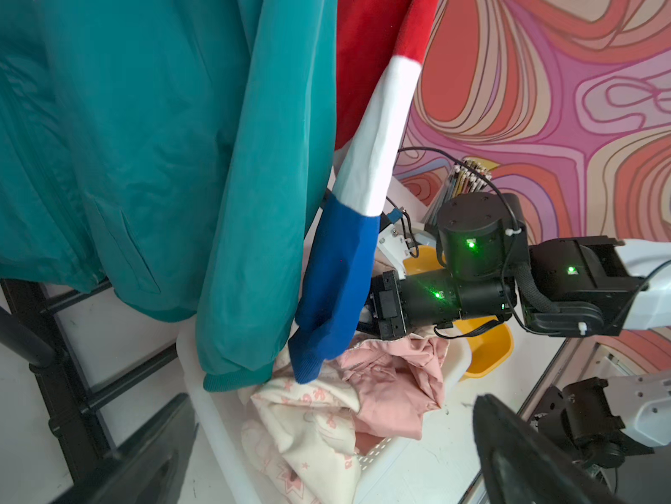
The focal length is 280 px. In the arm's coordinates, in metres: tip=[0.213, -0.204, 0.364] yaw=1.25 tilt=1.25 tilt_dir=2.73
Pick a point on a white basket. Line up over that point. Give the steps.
White basket: pixel (239, 474)
Going straight down, the gripper lands at: (265, 493)
Gap right in the image ≈ -0.026 m
Gap up in the image ≈ 0.014 m
Image right, in the arm's axes = (cos(yaw), sin(yaw)) = (cos(1.25), sin(1.25)) = (0.315, 0.949)
Image up, in the arm's axes = (-sin(yaw), cos(yaw)) = (-0.949, 0.315)
Move = gap right × image right + gap up × image up = -0.026 × (0.315, 0.949) + 0.014 × (-0.949, 0.315) = (-0.021, -0.020) m
Goal = tip + move = (0.213, -0.204) + (-0.021, -0.020) = (0.192, -0.224) m
Length of the move = √((-0.021)² + (-0.020)²) = 0.029 m
Already lined up (within 0.02 m)? 0.029 ≥ 0.02, so no
